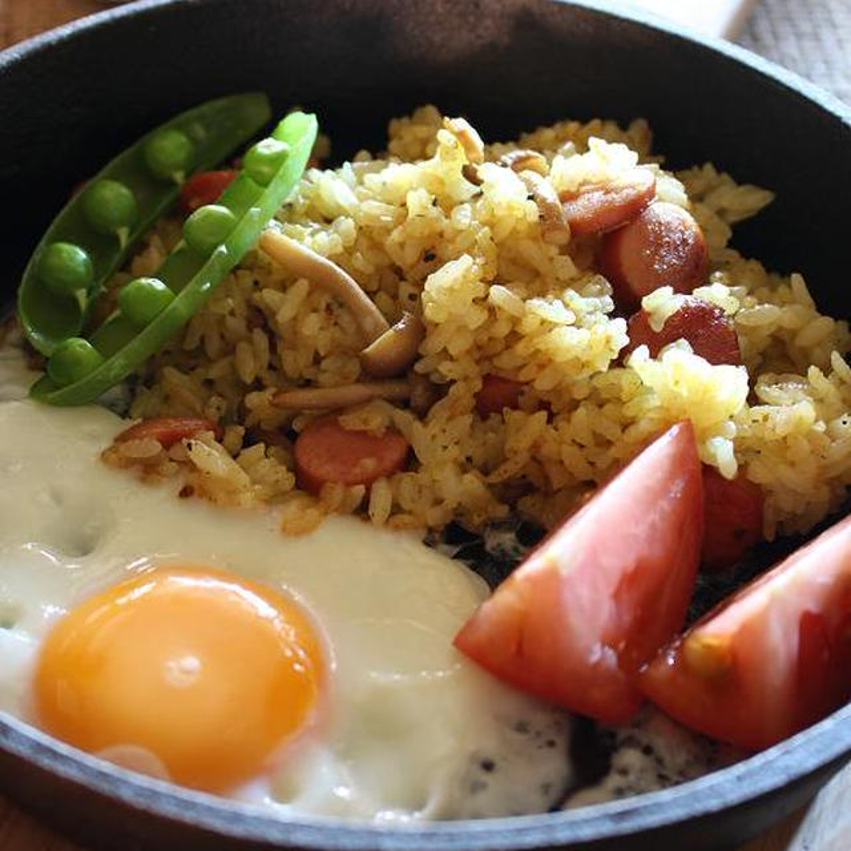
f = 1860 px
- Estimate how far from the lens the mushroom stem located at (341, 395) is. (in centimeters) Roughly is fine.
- 33 centimeters
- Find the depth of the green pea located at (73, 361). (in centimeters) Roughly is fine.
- 33 centimeters
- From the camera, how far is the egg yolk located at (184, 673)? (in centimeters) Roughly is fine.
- 29 centimeters
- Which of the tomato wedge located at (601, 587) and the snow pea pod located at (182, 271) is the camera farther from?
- The snow pea pod
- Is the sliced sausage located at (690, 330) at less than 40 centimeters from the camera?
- Yes
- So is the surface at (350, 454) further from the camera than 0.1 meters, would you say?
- Yes
